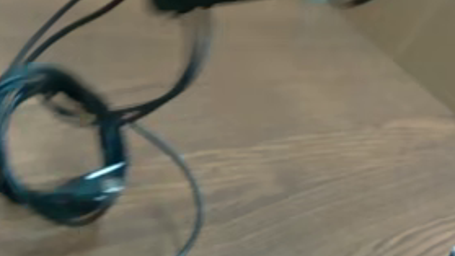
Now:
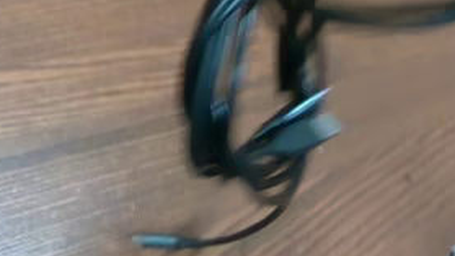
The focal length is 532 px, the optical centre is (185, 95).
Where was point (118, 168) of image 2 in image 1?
out of view
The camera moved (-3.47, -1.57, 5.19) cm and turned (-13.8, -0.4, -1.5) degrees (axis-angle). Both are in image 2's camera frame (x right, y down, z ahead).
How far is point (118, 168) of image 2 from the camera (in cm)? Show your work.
In image 1: out of view, so can't triangulate
Depth by eye ≈ 37.8 cm
